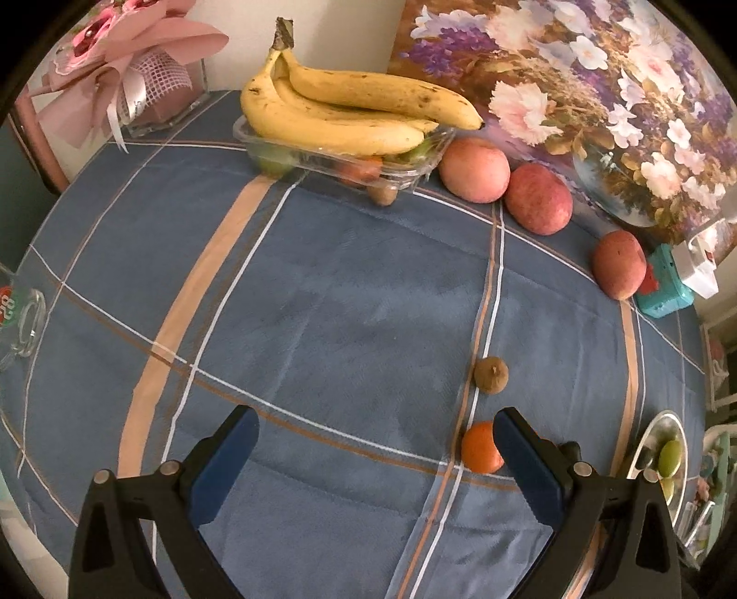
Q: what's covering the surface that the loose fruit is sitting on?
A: it's covered with a dark blue cloth with white and orange-brown stripes.
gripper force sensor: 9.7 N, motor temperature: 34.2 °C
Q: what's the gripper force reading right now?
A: 9.7 N
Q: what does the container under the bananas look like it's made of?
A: it looks like it's made of clear plastic.
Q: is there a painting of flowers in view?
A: yes, there is
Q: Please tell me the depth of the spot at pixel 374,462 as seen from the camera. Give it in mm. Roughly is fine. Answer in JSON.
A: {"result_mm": 167}
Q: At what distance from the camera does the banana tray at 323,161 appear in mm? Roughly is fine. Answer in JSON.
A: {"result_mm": 197}
